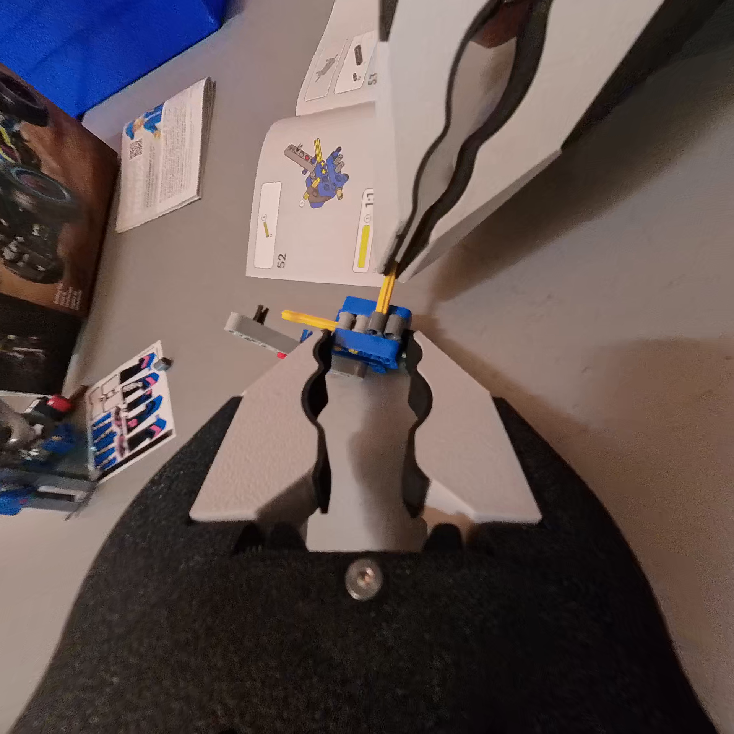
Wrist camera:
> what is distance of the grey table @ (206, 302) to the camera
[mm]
223mm.
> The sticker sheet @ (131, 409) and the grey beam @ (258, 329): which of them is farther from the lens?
The sticker sheet.
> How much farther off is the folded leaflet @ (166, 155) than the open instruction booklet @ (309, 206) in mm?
90mm.
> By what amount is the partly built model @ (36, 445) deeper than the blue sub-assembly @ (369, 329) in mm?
80mm.
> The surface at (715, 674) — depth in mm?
95mm.
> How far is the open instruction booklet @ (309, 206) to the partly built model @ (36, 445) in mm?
243mm.
